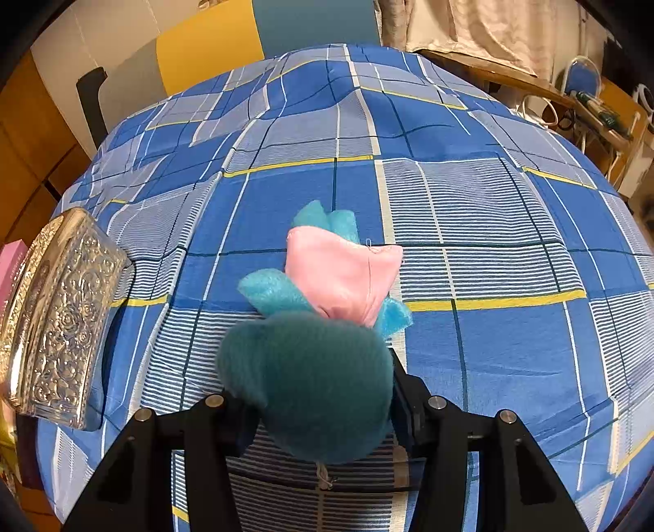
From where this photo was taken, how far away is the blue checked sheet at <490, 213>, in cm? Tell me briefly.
Close to 17 centimeters.
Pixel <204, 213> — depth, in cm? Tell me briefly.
Looks like 22 centimeters.
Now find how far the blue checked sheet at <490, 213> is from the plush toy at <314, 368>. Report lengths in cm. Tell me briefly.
Best guess: 19 centimeters.
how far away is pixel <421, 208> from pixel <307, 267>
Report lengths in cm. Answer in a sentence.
It's about 12 centimeters.
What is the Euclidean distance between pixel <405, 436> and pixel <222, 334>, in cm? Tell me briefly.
Approximately 13 centimeters.
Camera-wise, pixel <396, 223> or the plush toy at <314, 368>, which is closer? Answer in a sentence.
The plush toy at <314, 368> is nearer the lens.
